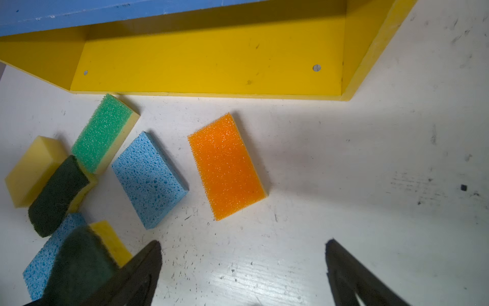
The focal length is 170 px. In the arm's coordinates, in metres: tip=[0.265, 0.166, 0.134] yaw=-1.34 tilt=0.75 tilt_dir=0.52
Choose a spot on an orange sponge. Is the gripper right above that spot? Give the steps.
Orange sponge: at (227, 167)
Where the gripper would land: (268, 219)
Error right in the picture ≈ -0.048 m
Error up in the picture ≈ 0.059 m
Picture right, in the arm's axes = (cos(yaw), sin(yaw)) = (cos(-1.34), sin(-1.34)) = (0.229, -0.973)
Picture up, in the arm's axes = (-sin(yaw), cos(yaw)) = (0.973, 0.229)
Move = error right · picture right + error up · picture up = -0.048 · (0.229, -0.973) + 0.059 · (0.973, 0.229) = (0.046, 0.060) m
New position = tip + move = (0.265, 0.166) + (0.046, 0.060) = (0.311, 0.226) m
Length of the move = √(0.046² + 0.060²) = 0.076 m
Lined up (within 0.02 m)? 0.076 ≥ 0.02, so no
